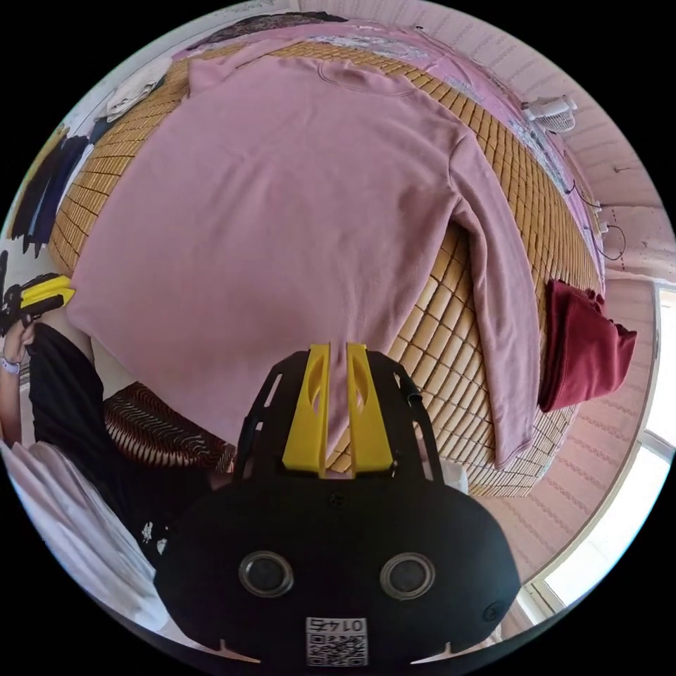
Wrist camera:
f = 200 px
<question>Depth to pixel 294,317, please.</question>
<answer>About 18 cm from the camera.</answer>
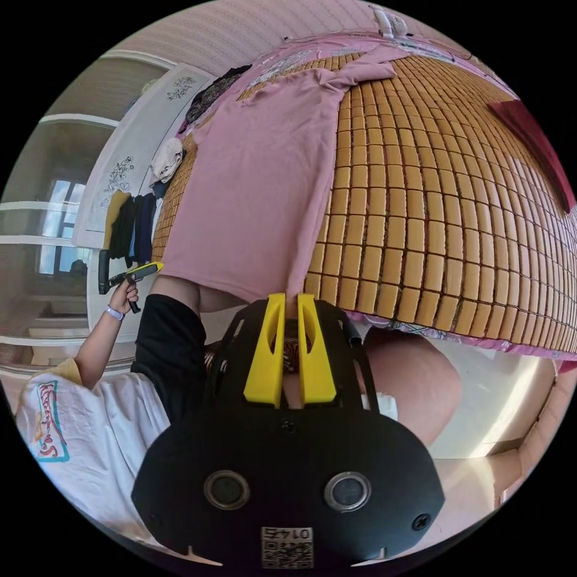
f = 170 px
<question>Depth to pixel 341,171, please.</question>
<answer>About 19 cm from the camera.</answer>
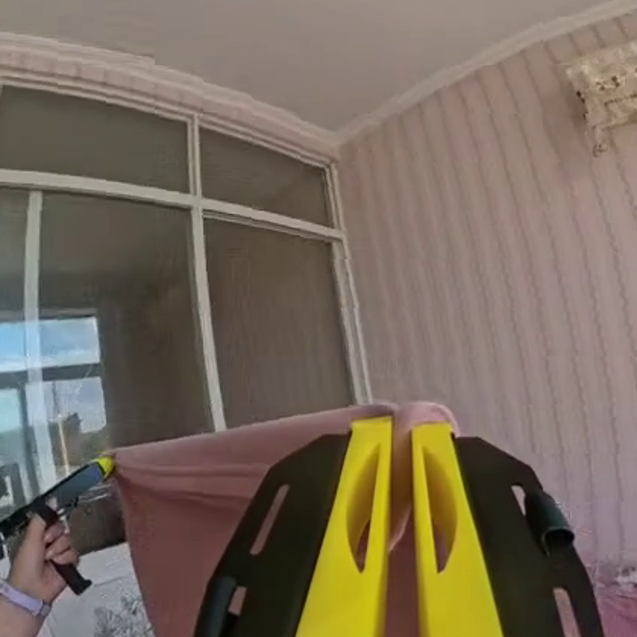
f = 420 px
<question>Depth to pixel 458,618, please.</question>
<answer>About 5 cm from the camera.</answer>
